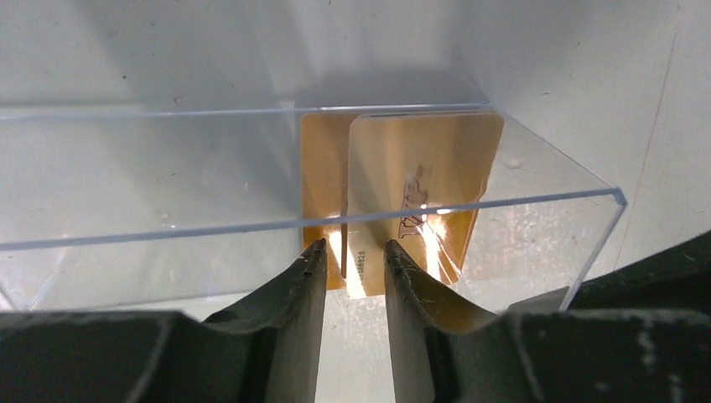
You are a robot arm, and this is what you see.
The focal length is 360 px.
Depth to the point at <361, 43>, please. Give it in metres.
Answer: 0.115
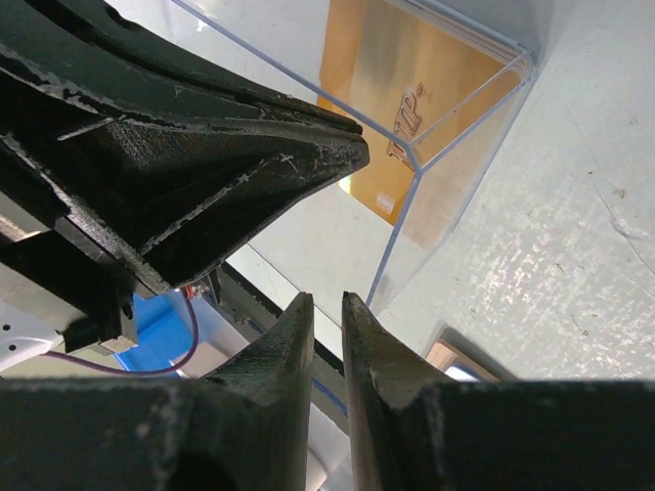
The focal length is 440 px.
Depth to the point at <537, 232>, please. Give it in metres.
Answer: 0.158
